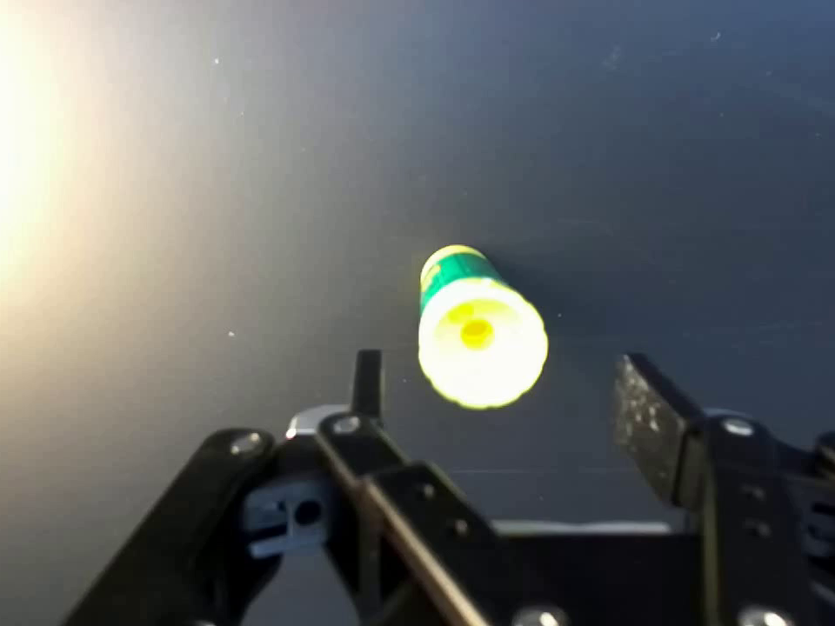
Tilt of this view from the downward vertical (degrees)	9
